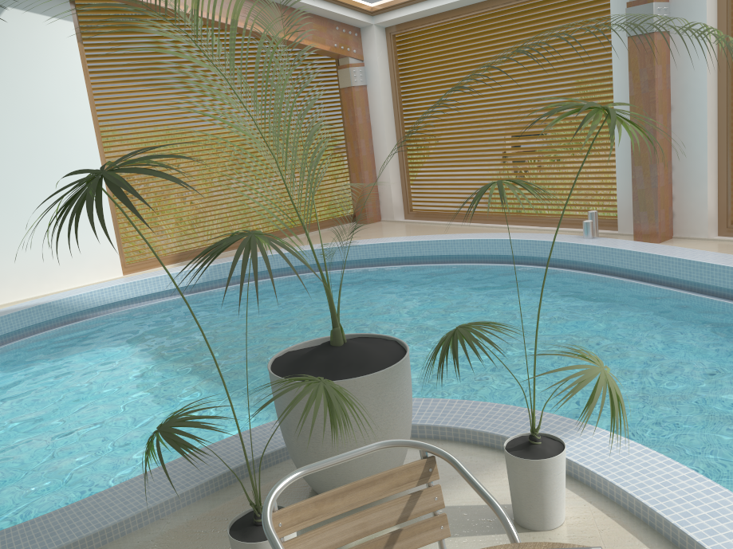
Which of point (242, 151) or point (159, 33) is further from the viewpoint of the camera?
point (242, 151)

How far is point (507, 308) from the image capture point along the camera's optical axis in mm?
6878

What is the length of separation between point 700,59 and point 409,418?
587 centimetres

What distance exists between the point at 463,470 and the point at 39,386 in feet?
17.1

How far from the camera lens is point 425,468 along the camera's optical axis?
2.14 meters

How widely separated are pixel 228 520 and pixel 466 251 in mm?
6198

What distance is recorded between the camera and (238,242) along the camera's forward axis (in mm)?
10642

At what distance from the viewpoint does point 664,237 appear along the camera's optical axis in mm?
7787

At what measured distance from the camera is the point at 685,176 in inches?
301

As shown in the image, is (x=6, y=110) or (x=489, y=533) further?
(x=6, y=110)

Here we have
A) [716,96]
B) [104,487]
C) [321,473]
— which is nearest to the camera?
[321,473]

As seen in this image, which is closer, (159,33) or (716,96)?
(159,33)

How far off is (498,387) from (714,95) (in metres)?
4.45

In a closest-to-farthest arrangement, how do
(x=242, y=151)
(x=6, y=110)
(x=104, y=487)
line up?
(x=104, y=487) < (x=6, y=110) < (x=242, y=151)

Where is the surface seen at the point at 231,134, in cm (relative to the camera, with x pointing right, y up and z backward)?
(-314, 327, -1646)

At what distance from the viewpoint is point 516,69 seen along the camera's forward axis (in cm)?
957

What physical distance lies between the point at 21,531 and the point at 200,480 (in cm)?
81

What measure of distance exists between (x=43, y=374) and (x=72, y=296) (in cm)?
191

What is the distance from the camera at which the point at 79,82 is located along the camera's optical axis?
8.81m

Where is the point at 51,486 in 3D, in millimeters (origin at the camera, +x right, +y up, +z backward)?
(-1925, -1297, -4273)

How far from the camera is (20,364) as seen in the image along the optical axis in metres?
6.90

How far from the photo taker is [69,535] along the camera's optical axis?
3.07m

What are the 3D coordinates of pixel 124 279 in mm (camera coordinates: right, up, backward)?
(-3047, -61, -8857)
